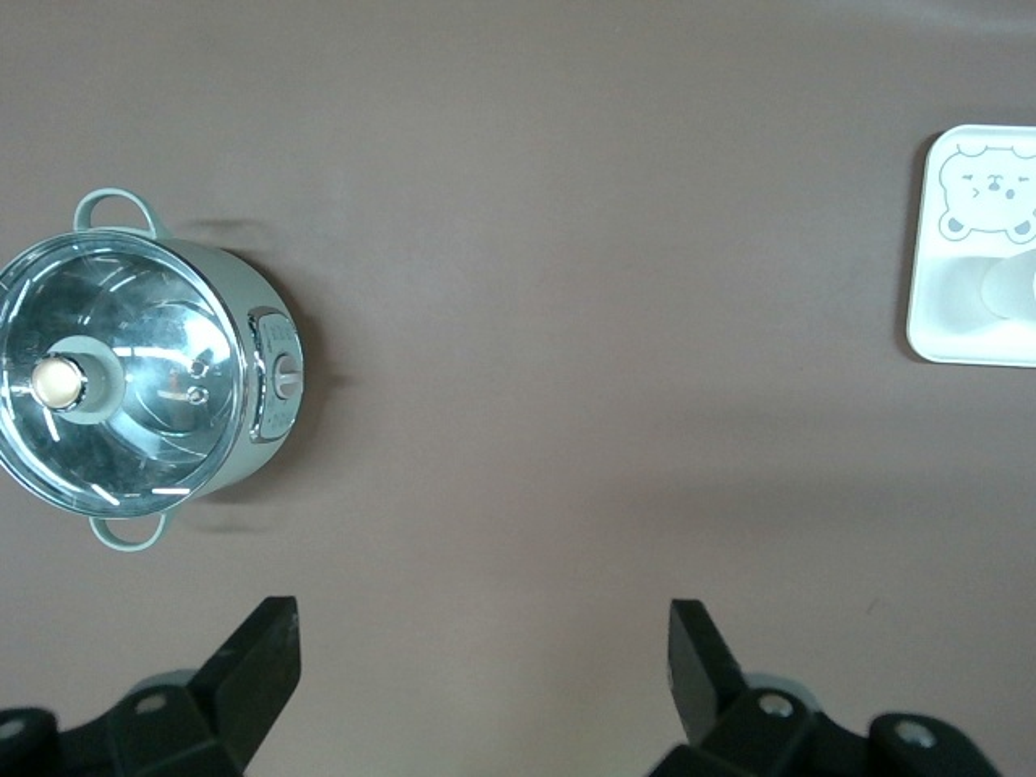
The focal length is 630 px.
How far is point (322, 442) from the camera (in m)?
0.655
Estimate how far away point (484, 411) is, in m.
0.642
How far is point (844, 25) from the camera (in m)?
0.587
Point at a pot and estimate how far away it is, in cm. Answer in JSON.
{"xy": [140, 384], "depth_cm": 60.2}
